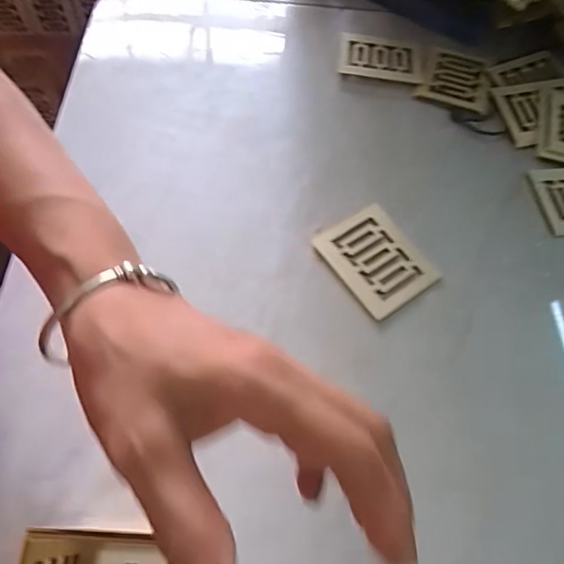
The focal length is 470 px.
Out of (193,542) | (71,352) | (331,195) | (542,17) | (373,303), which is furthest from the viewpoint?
(542,17)

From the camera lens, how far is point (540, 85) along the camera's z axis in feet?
1.45

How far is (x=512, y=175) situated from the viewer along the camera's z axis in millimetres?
411

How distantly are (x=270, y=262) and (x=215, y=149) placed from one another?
12.1 centimetres

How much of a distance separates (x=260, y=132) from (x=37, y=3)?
55.3 centimetres

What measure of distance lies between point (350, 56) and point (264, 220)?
0.633 ft

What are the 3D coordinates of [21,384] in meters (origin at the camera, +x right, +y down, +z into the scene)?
(-0.167, 0.066, 0.305)

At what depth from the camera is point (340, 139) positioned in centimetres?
41.3

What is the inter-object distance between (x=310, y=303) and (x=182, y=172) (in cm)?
15.8

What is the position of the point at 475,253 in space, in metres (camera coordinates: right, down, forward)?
(0.156, -0.023, 0.383)

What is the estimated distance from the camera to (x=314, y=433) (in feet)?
0.51

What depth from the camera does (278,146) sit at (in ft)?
1.34

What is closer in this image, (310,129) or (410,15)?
(310,129)

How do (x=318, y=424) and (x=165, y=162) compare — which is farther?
(x=165, y=162)

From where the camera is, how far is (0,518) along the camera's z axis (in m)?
0.27

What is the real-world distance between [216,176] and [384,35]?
234 mm

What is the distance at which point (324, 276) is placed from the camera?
0.36 m

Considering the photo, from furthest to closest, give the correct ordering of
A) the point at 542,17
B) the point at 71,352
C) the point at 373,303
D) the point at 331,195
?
the point at 542,17, the point at 331,195, the point at 373,303, the point at 71,352

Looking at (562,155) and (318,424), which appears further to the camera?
(562,155)

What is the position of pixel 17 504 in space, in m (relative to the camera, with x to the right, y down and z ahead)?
(-0.155, 0.130, 0.278)

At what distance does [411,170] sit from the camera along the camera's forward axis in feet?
1.34

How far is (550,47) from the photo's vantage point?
0.47m

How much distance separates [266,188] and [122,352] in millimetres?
262
